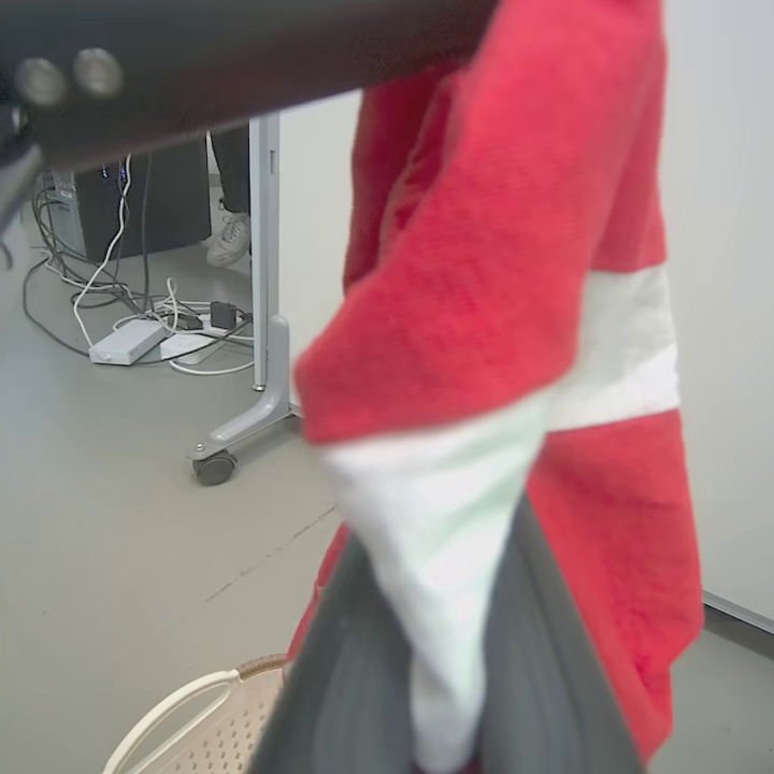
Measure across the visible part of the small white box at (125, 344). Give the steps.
True size: about 17.5 cm
Opposite edges: (98, 364), (159, 322)
Apparent size = sqrt((159 - 98)^2 + (364 - 322)^2) = 74 px
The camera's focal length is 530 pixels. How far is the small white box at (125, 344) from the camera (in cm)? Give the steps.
Depth = focal length * true size / apparent size = 530 * 17.5 / 74 = 125.3 cm
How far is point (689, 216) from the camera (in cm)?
55.4
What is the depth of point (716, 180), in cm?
53.2
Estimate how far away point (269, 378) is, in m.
0.944
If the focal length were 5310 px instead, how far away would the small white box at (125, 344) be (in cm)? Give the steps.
Depth = focal length * true size / apparent size = 5310 * 17.5 / 74 = 1255.7 cm
